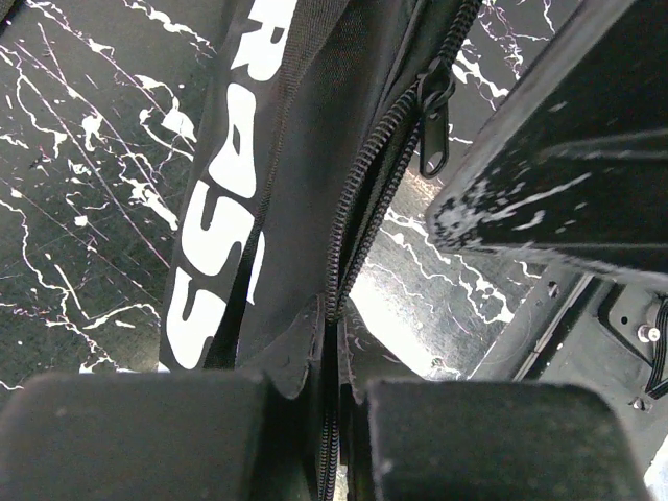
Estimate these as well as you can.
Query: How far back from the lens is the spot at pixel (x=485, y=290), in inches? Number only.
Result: 11.3
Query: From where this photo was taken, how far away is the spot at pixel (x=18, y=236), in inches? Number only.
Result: 8.9
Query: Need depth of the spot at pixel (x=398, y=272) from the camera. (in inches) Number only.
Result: 10.7
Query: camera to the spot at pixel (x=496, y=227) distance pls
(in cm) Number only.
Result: 8.7
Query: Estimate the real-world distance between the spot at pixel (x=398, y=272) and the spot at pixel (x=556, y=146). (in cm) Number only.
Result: 20.6
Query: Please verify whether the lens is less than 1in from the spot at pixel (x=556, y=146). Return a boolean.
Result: false
